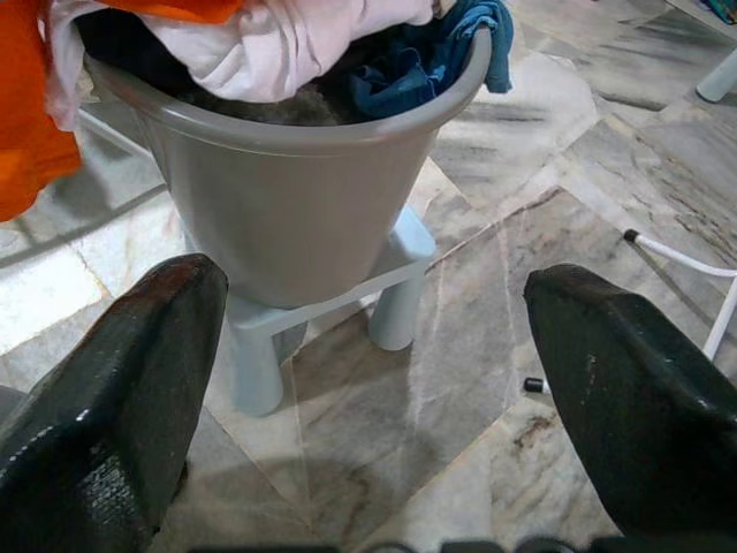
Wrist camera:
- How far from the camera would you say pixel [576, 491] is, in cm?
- Roughly 80.6 cm from the viewpoint.
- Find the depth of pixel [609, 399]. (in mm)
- Its depth is about 74 mm.
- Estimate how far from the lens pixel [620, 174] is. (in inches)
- 48.6 in.
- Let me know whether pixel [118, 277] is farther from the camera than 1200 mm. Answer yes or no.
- No
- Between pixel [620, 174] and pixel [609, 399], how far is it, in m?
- I'd say 1.354 m.
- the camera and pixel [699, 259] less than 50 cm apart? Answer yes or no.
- No
